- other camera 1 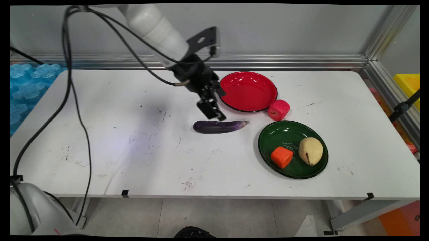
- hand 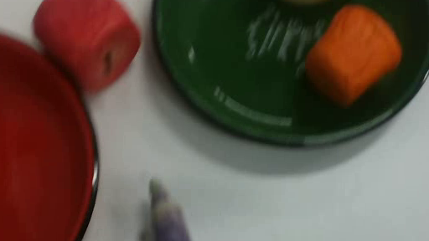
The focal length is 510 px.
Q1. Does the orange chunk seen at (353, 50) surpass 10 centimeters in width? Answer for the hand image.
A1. no

